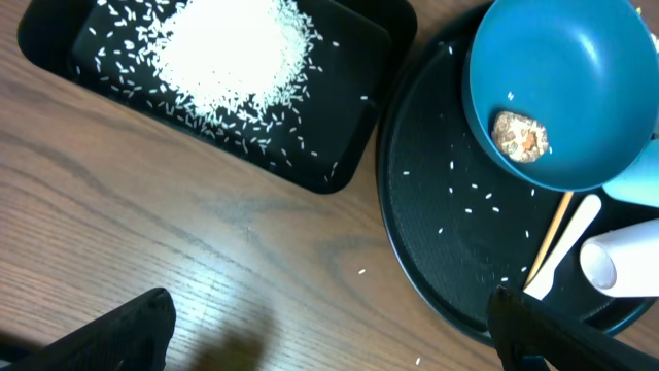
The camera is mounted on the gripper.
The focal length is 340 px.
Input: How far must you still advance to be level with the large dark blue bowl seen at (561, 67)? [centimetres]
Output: 29.8
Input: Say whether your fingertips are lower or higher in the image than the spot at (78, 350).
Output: higher
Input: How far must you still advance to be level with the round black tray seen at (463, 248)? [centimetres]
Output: 20.2
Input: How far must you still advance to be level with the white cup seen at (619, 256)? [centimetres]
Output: 17.8
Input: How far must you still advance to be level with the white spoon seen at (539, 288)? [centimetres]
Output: 19.0
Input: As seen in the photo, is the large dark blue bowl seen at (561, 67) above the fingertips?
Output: yes
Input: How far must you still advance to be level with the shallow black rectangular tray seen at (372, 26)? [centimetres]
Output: 28.8
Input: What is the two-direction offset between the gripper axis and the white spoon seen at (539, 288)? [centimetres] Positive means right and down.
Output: (+21.3, +17.2)
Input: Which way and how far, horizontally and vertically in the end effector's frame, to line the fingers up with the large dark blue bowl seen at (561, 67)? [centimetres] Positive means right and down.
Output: (+24.1, -3.1)
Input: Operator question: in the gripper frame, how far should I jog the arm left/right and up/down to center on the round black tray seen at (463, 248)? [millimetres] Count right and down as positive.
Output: (+132, +131)
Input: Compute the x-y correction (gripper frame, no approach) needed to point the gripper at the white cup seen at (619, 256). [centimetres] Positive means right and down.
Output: (+26.8, +12.2)
